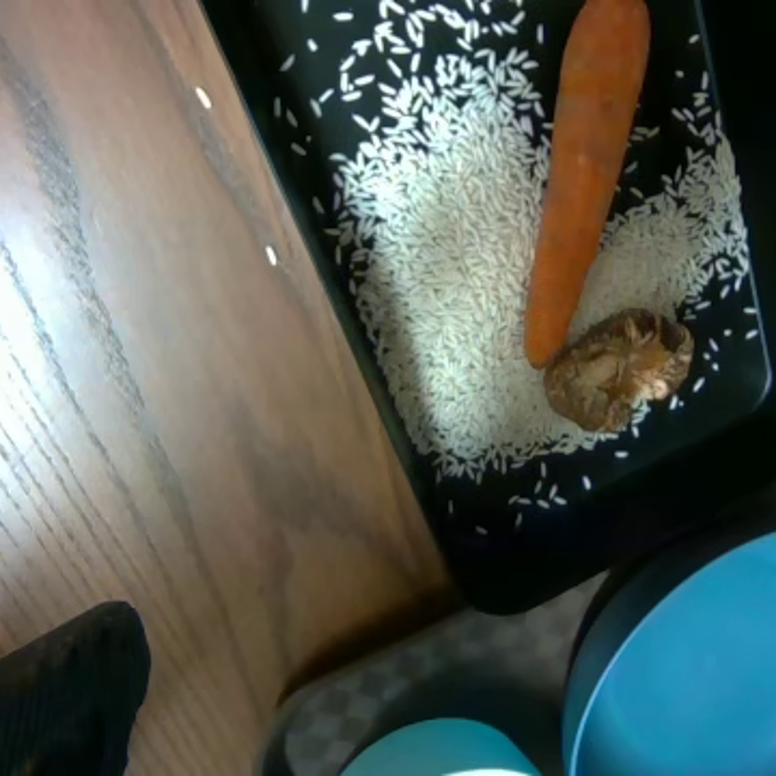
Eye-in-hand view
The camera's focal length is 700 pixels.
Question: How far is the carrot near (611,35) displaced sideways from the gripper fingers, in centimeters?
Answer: 4 centimeters to the right, roughly.

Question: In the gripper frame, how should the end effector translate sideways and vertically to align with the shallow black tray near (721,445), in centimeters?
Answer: Move 11 centimeters to the right and 9 centimeters down.

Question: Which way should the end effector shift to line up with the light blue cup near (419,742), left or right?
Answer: Left, I think.

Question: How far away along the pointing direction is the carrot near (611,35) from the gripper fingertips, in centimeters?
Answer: About 19 centimeters along the axis.

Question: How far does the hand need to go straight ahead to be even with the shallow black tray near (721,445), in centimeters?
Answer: Approximately 21 centimeters.

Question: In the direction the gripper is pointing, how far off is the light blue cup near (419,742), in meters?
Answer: Estimated 0.13 meters.

